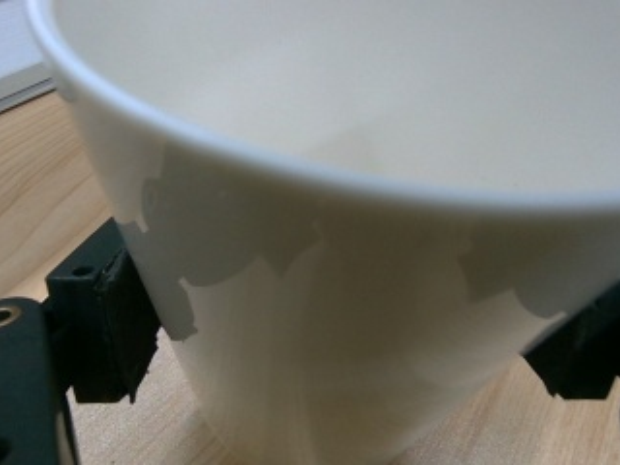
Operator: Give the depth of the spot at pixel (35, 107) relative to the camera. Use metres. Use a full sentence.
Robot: The estimated depth of the spot at pixel (35, 107) from the camera is 0.197 metres.
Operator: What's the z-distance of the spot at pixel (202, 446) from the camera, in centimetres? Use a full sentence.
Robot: The spot at pixel (202, 446) lies at roughly 11.0 centimetres from the camera.
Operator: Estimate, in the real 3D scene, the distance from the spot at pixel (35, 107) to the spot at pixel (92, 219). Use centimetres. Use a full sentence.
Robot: Taking depth into account, the spot at pixel (35, 107) and the spot at pixel (92, 219) are 8.5 centimetres apart.
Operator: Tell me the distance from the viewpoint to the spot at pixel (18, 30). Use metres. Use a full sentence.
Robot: The camera sees the spot at pixel (18, 30) at a depth of 0.207 metres.
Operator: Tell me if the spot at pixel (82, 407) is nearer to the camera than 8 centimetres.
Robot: nope
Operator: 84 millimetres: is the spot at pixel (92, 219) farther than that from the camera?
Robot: yep
